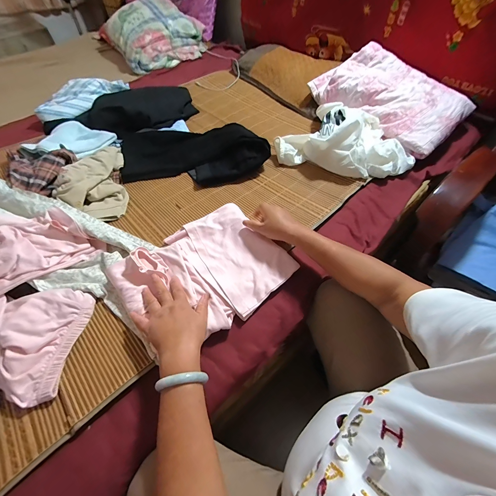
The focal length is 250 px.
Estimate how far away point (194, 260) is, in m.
0.49
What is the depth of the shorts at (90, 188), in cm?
69.9
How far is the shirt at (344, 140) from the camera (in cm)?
76.1
